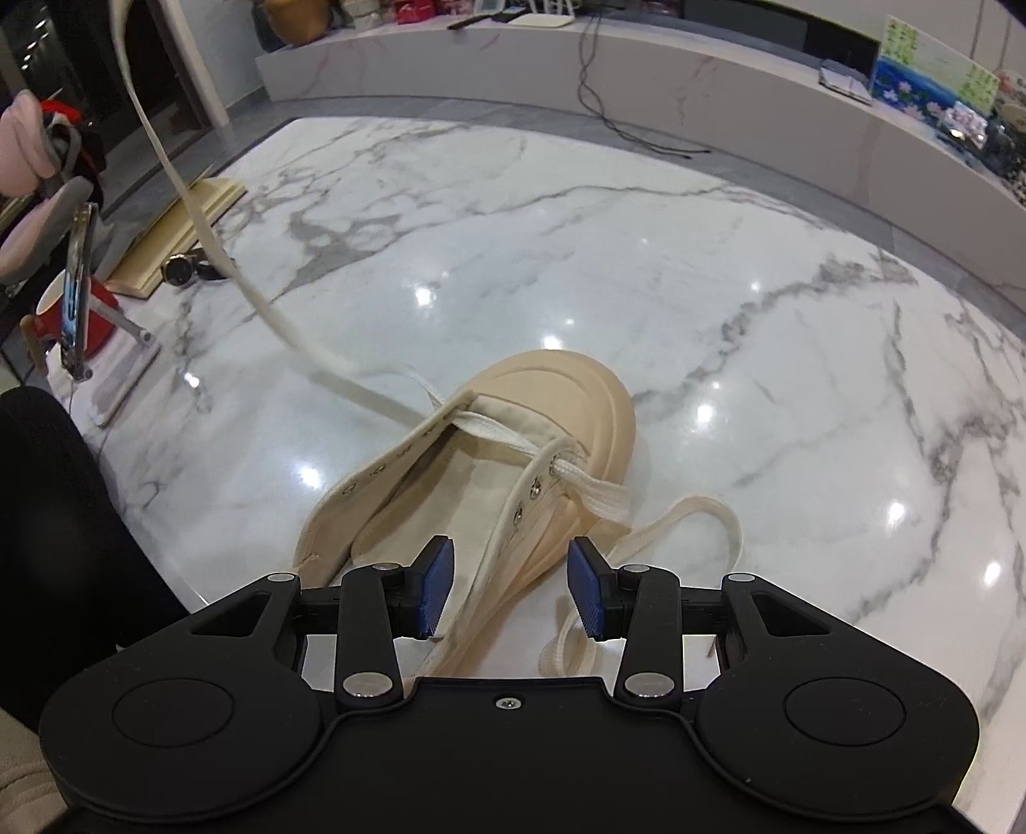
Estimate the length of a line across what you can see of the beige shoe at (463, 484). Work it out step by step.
Actual size ≈ 9.2 cm
Endpoints: (415, 429), (541, 574)
Size in pixels = √((541 - 415)² + (574 - 429)²) = 192 px
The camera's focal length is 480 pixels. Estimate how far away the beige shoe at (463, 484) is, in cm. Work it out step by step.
Distance = focal length · actual size / size in pixels = 480 · 9.2 / 192 = 23.0 cm
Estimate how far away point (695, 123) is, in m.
1.128
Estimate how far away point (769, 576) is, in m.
0.236
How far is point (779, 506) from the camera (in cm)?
25.5
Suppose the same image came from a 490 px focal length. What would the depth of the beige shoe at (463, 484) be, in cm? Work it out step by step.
Distance = focal length · actual size / size in pixels = 490 · 9.2 / 192 = 23.5 cm
